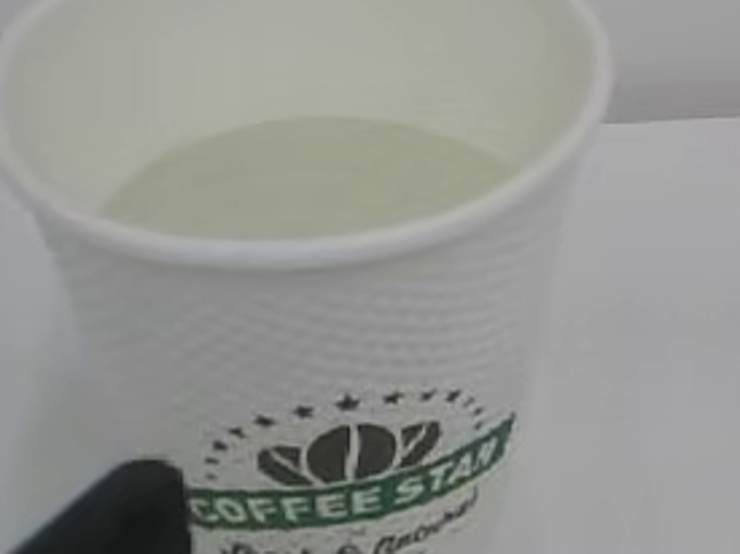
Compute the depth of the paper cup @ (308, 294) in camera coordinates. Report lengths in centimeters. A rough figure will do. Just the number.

16

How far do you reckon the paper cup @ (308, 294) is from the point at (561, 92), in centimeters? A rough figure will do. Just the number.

6

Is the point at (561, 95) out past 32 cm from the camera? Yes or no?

no

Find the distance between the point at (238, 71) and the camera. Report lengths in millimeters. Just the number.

227

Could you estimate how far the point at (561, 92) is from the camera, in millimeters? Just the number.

197

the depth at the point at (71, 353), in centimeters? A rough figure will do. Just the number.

32

